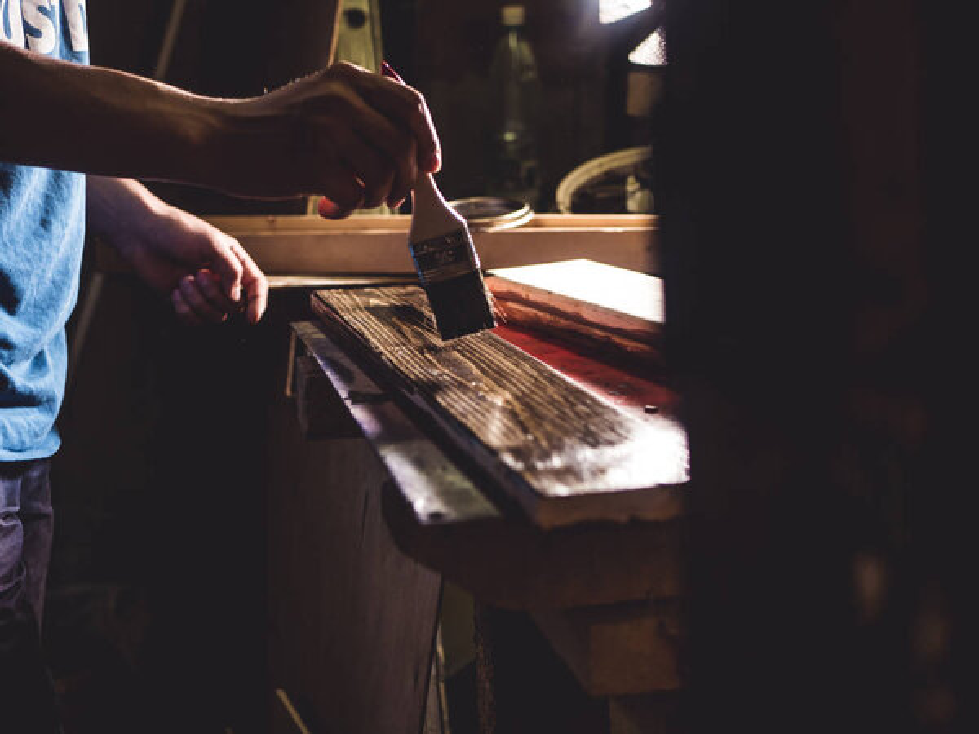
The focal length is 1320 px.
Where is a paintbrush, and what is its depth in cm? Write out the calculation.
Location: (444, 258)
Endpoints: (385, 62), (470, 333)
Size in the image = √((470 − 385)² + (333 − 62)²) = 284 px
True size ≈ 20.0 cm
Depth = focal length × true size ÷ size in the image = 1320 × 20.0 ÷ 284 = 93.0 cm
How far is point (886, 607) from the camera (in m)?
0.558
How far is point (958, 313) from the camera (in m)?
0.520
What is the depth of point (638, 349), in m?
0.907
